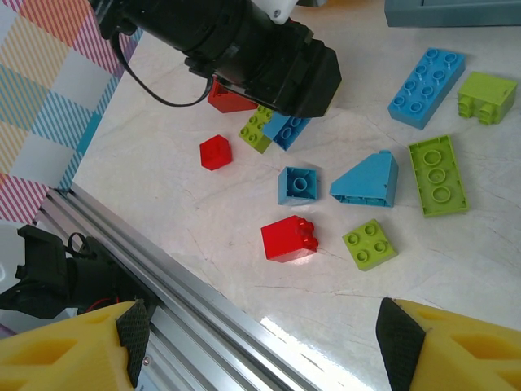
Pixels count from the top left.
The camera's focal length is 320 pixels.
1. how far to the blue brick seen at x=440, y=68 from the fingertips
about 0.27 metres
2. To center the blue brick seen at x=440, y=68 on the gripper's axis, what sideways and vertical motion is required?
0.15 metres to the right / 0.05 metres up
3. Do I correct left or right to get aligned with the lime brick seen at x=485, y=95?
right
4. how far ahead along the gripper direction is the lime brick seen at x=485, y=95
about 0.17 metres
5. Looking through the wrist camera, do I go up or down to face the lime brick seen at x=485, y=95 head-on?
up
